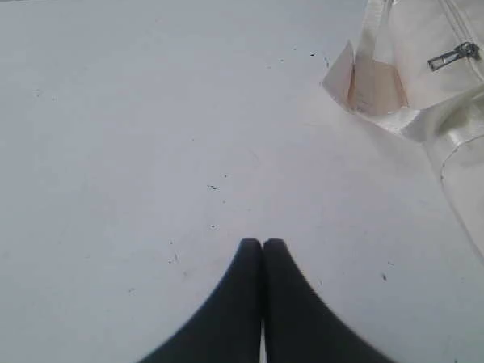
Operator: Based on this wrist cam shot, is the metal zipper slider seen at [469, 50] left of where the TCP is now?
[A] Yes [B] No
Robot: [B]
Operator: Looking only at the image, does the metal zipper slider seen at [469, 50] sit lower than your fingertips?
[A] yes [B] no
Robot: [B]
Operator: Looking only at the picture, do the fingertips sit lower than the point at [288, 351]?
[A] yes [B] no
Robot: [B]
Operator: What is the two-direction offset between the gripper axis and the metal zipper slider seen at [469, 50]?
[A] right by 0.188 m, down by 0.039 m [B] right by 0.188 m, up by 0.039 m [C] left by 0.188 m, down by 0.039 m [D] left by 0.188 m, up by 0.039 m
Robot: [B]
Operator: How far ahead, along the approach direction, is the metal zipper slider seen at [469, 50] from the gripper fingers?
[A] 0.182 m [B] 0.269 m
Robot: [B]
